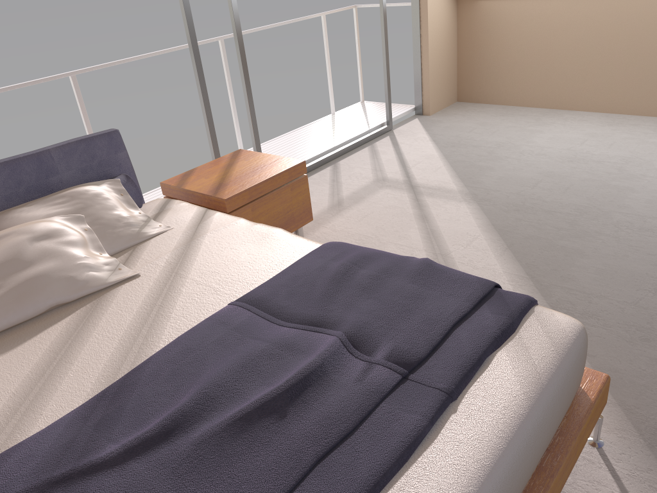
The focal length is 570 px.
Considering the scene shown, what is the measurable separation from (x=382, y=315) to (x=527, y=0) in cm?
470

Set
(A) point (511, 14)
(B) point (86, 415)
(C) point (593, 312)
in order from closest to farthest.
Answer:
(B) point (86, 415), (C) point (593, 312), (A) point (511, 14)

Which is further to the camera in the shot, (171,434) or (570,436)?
(570,436)

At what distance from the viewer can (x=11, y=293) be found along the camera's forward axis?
201 cm

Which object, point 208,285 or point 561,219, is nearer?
point 208,285

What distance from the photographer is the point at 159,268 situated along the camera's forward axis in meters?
2.29

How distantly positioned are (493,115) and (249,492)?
200 inches

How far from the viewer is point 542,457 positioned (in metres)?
1.60

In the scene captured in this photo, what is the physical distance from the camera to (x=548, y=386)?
1.51 meters

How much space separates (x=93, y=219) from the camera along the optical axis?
2479 mm

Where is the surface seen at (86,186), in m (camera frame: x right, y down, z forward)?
(-1.11, -0.28, 2.61)

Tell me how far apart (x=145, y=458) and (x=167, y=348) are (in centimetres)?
47

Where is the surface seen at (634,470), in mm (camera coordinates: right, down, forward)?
(1015, 745, 1890)

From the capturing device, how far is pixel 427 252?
3.34m

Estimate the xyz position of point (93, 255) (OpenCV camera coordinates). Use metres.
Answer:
(-0.95, 0.04, 2.30)

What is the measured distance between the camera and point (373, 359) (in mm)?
1597

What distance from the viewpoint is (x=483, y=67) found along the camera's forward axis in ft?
19.4

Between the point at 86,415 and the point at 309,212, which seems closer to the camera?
the point at 86,415

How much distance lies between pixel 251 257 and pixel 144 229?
611 mm

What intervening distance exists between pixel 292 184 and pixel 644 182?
2448 millimetres

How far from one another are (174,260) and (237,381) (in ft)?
3.01

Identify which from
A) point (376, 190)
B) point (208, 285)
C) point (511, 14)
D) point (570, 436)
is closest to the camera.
point (570, 436)

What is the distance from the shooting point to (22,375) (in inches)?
69.5
